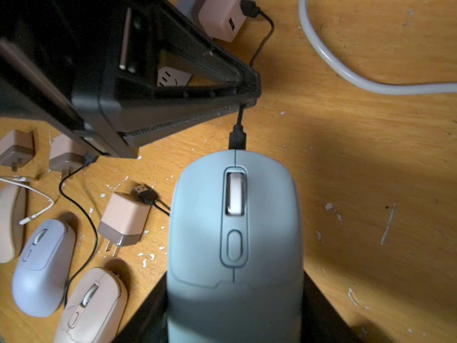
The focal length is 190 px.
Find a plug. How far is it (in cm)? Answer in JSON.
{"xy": [16, 151], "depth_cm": 30.2}
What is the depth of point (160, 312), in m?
0.073
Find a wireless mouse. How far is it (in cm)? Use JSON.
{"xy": [234, 254], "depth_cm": 6.6}
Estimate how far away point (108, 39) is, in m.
0.073
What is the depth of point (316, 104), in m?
0.180
